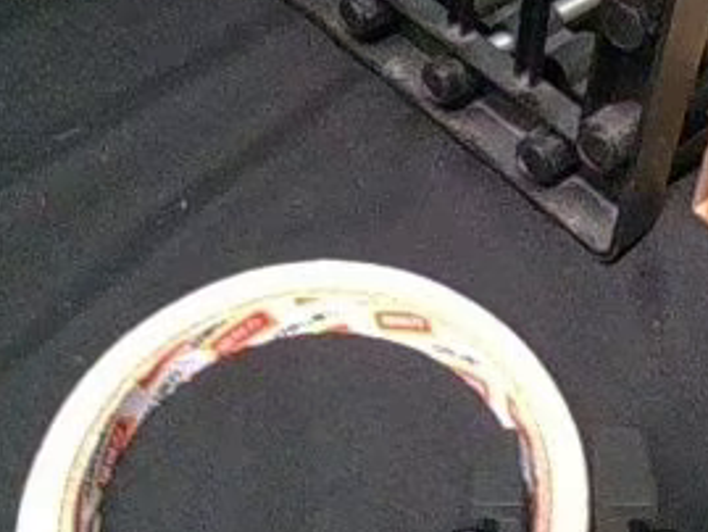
**Question:** Give me the depth of the point at 493,362.
**Answer:** 19.4 cm

**Question:** Which is nearer in depth, the point at 364,109 or the point at 61,430?
**Answer:** the point at 61,430

**Question:** Based on this photo, what's the distance between the point at 211,264 and the point at 493,362?
**Answer:** 6.5 cm

**Question:** The point at 493,462 — depth?
**Answer:** 18.1 cm

**Question:** From where this photo was taken, how far away is the point at 485,322?
**Answer:** 19.8 cm

